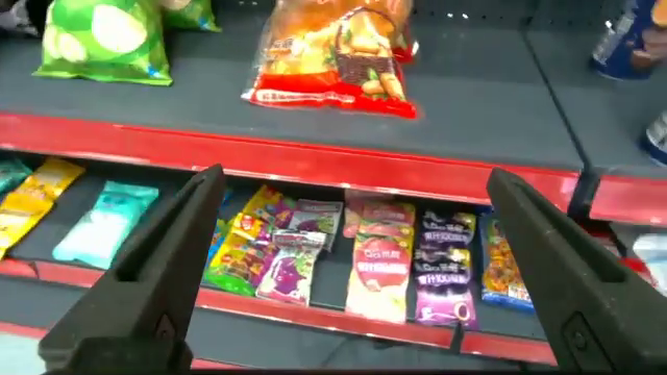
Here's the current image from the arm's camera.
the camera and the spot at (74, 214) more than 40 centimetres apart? yes
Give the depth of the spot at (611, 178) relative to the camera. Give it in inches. approximately 11.8 inches
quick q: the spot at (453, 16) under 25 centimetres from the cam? no
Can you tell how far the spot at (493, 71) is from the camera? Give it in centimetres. approximately 41.4 centimetres
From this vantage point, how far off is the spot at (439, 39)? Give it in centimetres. approximately 47.0 centimetres
